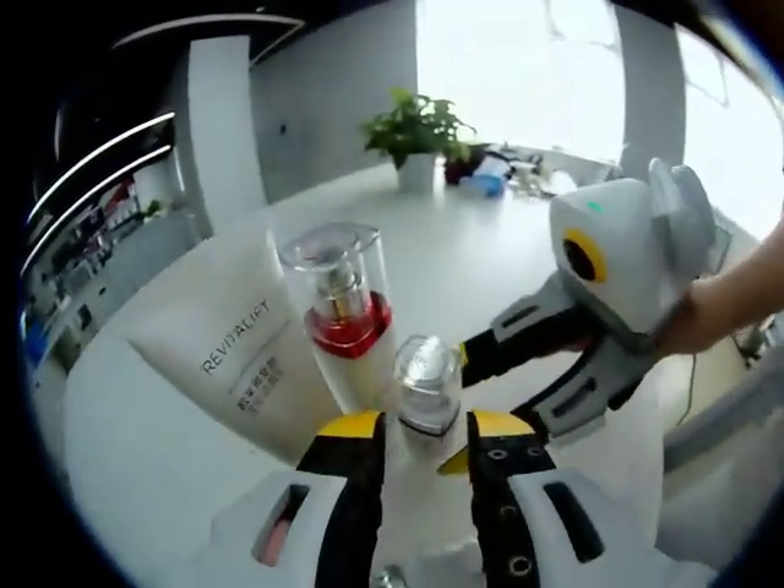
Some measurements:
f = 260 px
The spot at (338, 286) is 0.148 meters above the tabletop.
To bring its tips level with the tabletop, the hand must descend 0.089 meters.
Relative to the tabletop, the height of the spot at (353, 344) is 0.123 meters.
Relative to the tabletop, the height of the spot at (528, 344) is 0.089 meters.
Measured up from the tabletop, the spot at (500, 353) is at 0.083 meters.
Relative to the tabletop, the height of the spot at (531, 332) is 0.097 meters.
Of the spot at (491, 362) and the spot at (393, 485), the spot at (393, 485) is lower.
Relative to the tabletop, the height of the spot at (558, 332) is 0.099 meters.
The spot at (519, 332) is 0.097 meters above the tabletop.
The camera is 0.205 meters above the tabletop.
